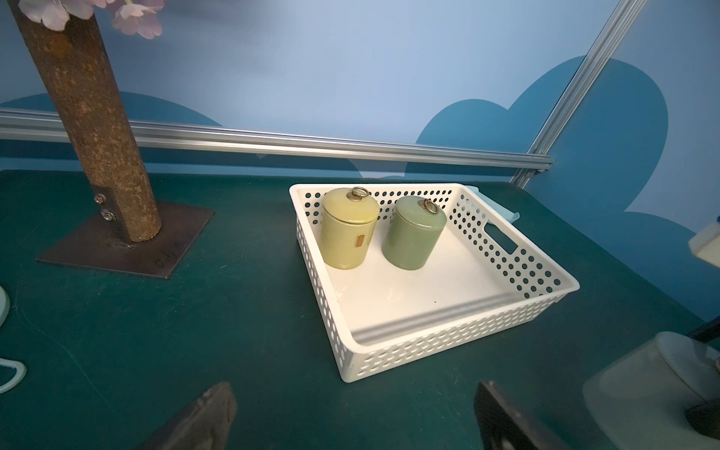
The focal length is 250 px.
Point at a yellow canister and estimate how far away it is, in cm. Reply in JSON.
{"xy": [351, 208], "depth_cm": 32.5}
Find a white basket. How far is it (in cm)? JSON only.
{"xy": [396, 314], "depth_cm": 32.9}
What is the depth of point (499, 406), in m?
0.076
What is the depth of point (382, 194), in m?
0.429
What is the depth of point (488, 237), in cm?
43.2
